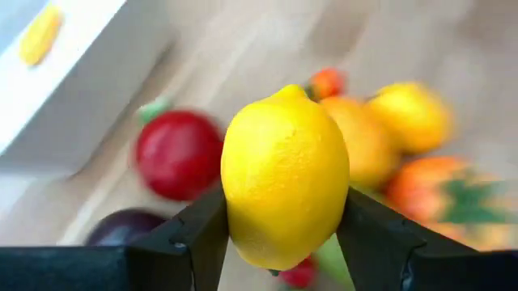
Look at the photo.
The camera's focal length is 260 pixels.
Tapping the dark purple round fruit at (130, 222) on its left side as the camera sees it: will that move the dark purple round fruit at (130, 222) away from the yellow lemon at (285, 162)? no
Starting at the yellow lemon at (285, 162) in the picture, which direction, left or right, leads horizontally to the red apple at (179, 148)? left
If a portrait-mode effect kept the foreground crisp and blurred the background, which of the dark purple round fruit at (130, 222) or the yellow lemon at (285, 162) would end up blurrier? the dark purple round fruit
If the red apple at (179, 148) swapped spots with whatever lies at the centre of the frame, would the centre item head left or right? left
